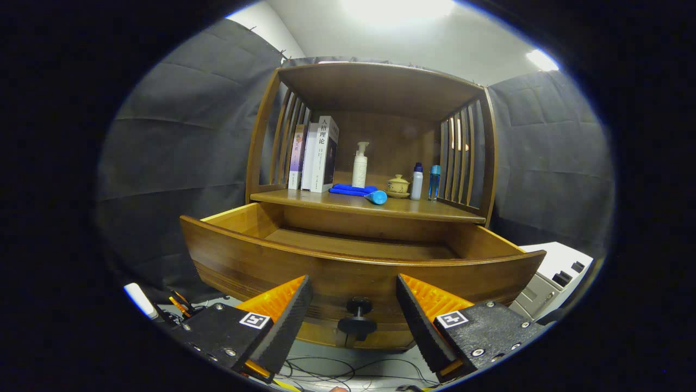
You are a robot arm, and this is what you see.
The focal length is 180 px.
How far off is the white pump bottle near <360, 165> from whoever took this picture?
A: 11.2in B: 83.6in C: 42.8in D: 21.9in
D
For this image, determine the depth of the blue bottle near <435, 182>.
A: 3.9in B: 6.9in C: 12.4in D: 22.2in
D
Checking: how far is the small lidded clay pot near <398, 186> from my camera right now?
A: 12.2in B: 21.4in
B
